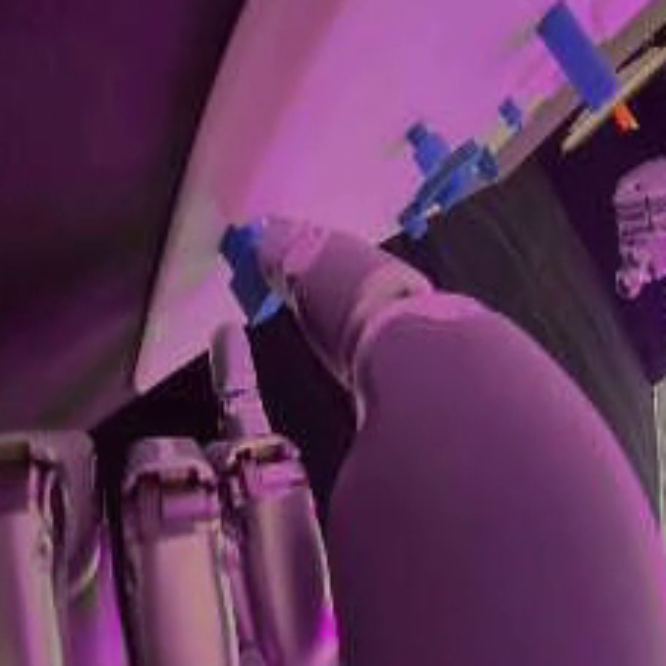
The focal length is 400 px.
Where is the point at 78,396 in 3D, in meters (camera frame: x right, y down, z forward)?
(-0.104, 0.018, 0.141)

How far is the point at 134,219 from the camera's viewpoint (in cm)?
10.1

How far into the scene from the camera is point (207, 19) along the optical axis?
7.2cm

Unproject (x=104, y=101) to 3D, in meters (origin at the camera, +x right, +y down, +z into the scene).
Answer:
(-0.046, -0.039, 0.069)

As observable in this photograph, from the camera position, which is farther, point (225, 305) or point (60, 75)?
point (225, 305)

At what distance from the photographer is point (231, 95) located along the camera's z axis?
8.4 cm

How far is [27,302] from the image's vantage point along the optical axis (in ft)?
0.288

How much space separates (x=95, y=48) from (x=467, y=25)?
0.317 feet

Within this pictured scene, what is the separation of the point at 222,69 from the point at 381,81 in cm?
4.3

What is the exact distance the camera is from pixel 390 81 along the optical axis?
104 millimetres

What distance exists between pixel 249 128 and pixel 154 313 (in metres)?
0.072

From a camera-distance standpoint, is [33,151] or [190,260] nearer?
[33,151]

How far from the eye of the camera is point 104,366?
0.143 m

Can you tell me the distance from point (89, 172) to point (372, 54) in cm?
6.9

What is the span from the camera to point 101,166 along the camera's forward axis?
0.262ft

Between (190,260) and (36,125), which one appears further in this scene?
(190,260)

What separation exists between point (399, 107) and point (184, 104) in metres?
0.068

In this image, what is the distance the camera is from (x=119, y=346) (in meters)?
0.141

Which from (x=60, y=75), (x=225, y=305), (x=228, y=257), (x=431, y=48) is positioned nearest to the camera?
(x=60, y=75)

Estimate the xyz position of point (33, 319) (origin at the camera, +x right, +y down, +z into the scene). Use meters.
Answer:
(-0.084, -0.006, 0.094)

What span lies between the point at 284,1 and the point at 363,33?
20 mm

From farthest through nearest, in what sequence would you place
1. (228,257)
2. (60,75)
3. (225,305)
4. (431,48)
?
(225,305) → (228,257) → (431,48) → (60,75)

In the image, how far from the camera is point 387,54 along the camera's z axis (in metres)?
0.093
